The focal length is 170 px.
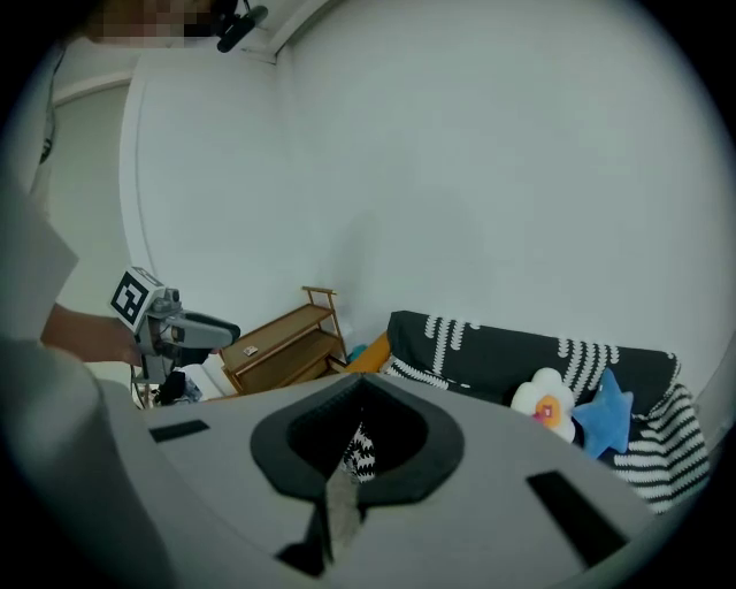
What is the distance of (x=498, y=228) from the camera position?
0.544 metres

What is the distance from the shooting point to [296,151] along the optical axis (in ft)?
3.135

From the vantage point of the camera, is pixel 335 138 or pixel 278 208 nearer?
pixel 335 138

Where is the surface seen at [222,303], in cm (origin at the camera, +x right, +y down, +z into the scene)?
(-82.5, 7.1, 82.7)

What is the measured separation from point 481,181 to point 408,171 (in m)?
0.305

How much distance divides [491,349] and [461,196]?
2.121 ft

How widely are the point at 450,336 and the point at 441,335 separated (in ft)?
0.145

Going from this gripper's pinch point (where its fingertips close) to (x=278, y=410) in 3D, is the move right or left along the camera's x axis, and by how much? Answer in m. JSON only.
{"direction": "left", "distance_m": 0.029}

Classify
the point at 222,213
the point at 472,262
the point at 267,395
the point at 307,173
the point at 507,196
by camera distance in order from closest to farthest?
1. the point at 267,395
2. the point at 507,196
3. the point at 472,262
4. the point at 222,213
5. the point at 307,173

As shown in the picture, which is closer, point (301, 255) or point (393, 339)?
point (393, 339)

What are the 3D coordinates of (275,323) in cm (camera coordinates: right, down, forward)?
(-57.4, 20.8, 101.0)

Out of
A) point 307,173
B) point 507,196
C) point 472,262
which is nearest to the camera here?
point 507,196

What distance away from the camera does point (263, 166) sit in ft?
2.908

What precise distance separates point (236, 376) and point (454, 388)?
1050 mm

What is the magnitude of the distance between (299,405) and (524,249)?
785 mm

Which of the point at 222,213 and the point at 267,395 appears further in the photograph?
the point at 222,213

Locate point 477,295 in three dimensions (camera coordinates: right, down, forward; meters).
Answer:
(0.476, 0.019, 0.674)

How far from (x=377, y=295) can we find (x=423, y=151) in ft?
2.493

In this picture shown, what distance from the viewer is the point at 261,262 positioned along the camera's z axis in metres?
0.986

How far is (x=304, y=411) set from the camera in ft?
0.200

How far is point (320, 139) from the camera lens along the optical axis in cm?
83.5

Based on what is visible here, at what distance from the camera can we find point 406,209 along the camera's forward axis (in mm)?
740

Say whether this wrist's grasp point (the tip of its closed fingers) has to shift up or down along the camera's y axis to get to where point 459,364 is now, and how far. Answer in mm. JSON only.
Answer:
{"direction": "down", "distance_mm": 292}

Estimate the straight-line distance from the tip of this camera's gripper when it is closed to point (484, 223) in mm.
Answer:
722

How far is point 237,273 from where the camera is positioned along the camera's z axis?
2.888ft

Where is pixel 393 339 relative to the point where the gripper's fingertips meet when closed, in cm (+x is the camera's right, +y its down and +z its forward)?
(14.9, 20.9, 79.1)

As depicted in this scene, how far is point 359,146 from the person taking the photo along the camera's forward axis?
0.737 metres
